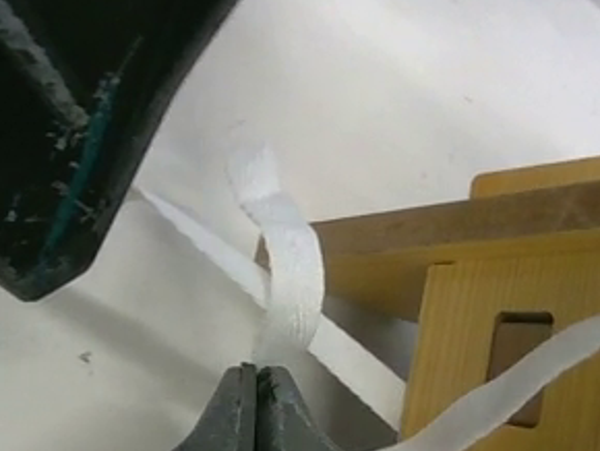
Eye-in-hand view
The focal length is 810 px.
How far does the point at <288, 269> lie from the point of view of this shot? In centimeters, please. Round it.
Around 15 centimeters
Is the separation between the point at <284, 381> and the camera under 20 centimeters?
Yes
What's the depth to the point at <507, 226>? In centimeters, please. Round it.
Around 15 centimeters
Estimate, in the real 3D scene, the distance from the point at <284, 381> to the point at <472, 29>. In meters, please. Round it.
Around 0.18 meters
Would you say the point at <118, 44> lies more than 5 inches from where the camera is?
No
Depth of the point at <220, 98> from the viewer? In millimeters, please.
Around 203 millimeters
